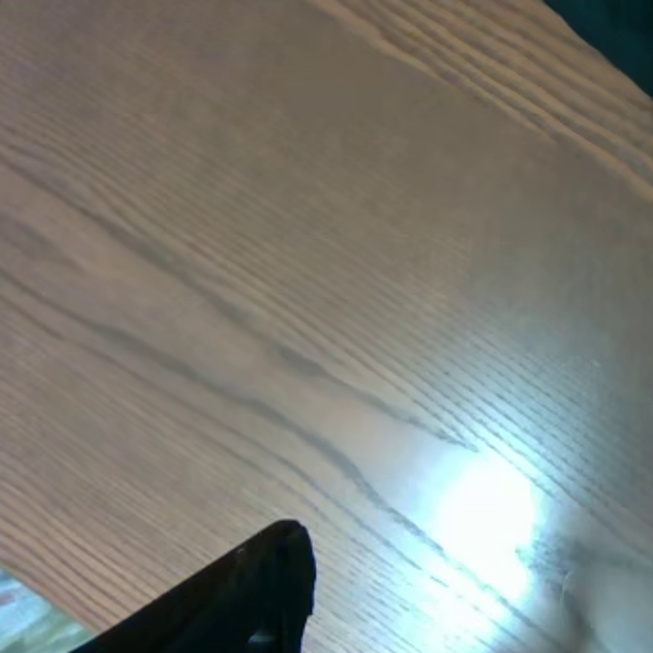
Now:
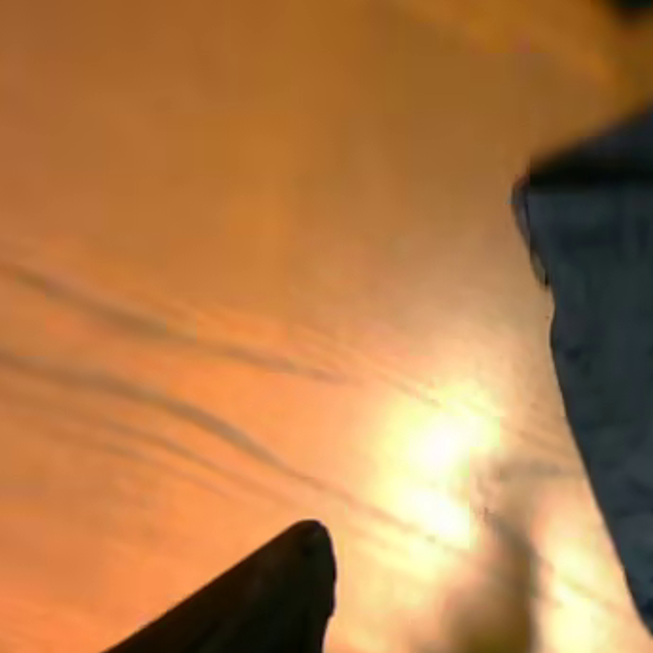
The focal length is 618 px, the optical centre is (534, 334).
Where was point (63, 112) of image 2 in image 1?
[292, 180]
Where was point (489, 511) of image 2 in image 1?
[562, 589]
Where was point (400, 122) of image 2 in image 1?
[564, 243]
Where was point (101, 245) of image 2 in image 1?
[290, 288]
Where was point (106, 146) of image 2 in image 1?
[318, 213]
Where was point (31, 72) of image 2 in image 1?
[276, 145]
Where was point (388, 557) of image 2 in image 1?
[461, 610]
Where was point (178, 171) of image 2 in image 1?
[371, 244]
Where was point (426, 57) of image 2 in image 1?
[598, 198]
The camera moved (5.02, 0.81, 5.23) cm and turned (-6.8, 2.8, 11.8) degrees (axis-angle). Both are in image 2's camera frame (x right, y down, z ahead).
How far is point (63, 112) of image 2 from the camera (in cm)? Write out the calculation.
Same point in image 1: (292, 180)
Lens distortion: too large to triangulate
Depth by eye ~ 31.0 cm
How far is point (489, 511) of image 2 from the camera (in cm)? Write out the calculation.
Same point in image 1: (562, 589)
Lens distortion: small
With the camera's turn undone = (562, 589) rotated by (6.8, -2.8, -11.8) degrees = (573, 499)
Shift in x = 573 - 489 = 84 px
Pixels from centre = 573 - 534 = 39 px
Depth = (focal length * move right - pixels from centre * move ahead) / shift = (618 * 5.02 - 39 * 5.23) / 84 = (3102.36 - 203.97) / 84 = 2898.39 / 84 = 34.5 cm
